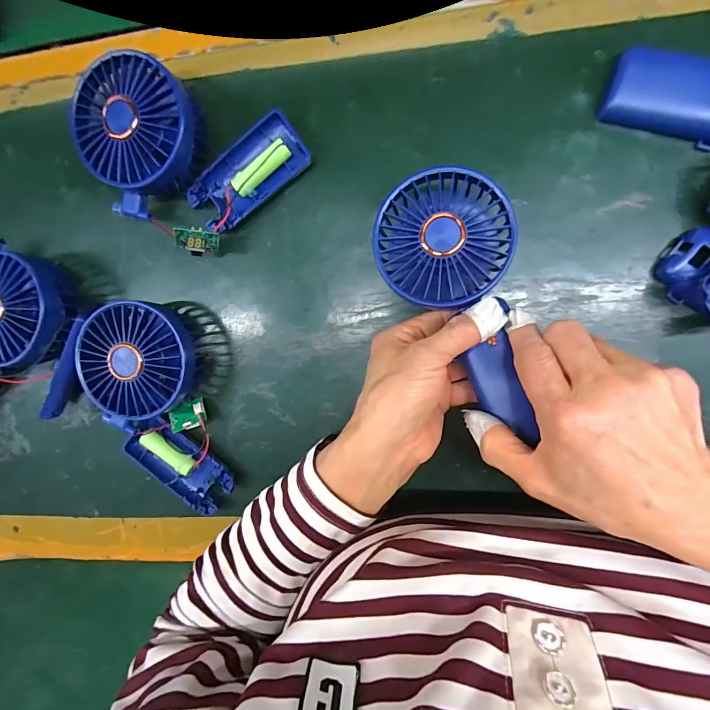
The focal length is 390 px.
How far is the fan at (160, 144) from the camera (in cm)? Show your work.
Edge pixels: (83, 73), (306, 169)
Physical span ≈ 17.6 cm
Span in pixels = √((306 − 83)² + (169 − 73)²) = 243 px
Distance = focal length × physical span ÷ span in pixels = 390 × 17.6 ÷ 243 = 28.2 cm
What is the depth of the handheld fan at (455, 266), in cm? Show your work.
Edge pixels: (464, 168), (491, 415)
Physical span ≈ 15.7 cm
Span in pixels = √((491 − 464)² + (415 − 168)²) = 248 px
Distance = focal length × physical span ÷ span in pixels = 390 × 15.7 ÷ 248 = 24.7 cm
